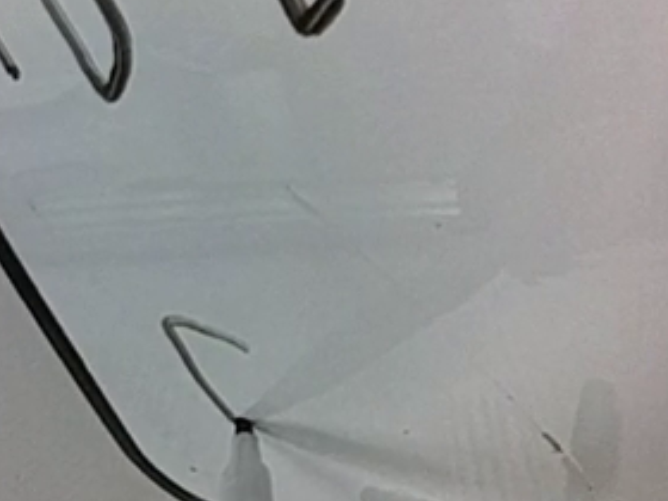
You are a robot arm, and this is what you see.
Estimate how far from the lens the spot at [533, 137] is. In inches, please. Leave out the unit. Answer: 3.0
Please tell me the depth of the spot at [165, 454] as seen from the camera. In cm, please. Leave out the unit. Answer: 16.7
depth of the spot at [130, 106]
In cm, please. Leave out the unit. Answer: 9.7
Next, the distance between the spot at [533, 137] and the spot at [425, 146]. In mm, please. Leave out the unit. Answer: 12
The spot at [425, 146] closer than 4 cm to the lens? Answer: No.
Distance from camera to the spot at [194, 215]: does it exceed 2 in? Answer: Yes.
